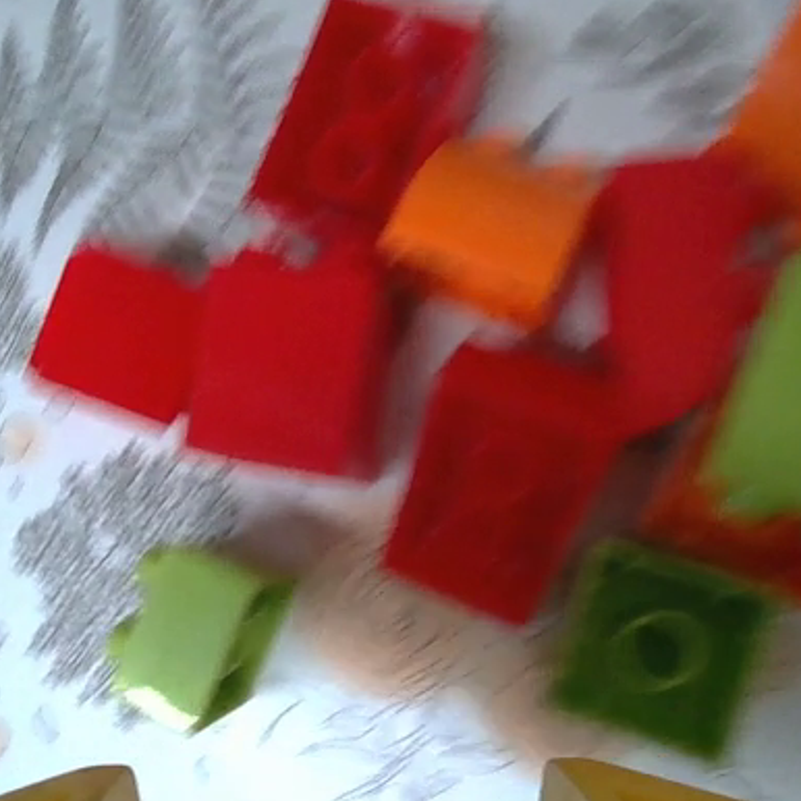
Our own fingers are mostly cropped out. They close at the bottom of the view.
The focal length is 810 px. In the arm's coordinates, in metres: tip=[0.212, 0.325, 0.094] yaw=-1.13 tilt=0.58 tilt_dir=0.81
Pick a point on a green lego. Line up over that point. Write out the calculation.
Green lego: pixel (665, 636)
Spot straight below the gripper: (425, 695)
Gap right in the image ≈ 0.046 m
Gap up in the image ≈ 0.014 m
Image right, in the arm's axes = (cos(yaw), sin(yaw)) = (cos(-1.13), sin(-1.13)) = (0.427, -0.904)
Image up, in the arm's axes = (-sin(yaw), cos(yaw)) = (0.904, 0.427)
Move = gap right × image right + gap up × image up = 0.046 × (0.427, -0.904) + 0.014 × (0.904, 0.427) = (0.032, -0.036) m
New position = tip + move = (0.212, 0.325) + (0.032, -0.036) = (0.244, 0.289) m
Distance to move = √(0.032² + (-0.036)²) = 0.048 m
Lined up to begin with (within 0.02 m)? 0.048 ≥ 0.02, so no
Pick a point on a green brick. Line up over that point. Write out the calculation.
Green brick: pixel (189, 656)
Spot straight below the gripper: (425, 695)
Gap right in the image ≈ -0.039 m
Gap up in the image ≈ 0.011 m
Image right, in the arm's axes = (cos(yaw), sin(yaw)) = (cos(-1.13), sin(-1.13)) = (0.427, -0.904)
Image up, in the arm's axes = (-sin(yaw), cos(yaw)) = (0.904, 0.427)
Move = gap right × image right + gap up × image up = -0.039 × (0.427, -0.904) + 0.011 × (0.904, 0.427) = (-0.007, 0.040) m
New position = tip + move = (0.212, 0.325) + (-0.007, 0.040) = (0.205, 0.365) m
Distance to move = √((-0.007)² + 0.040²) = 0.041 m
Lined up to begin with (within 0.02 m)? 0.041 ≥ 0.02, so no
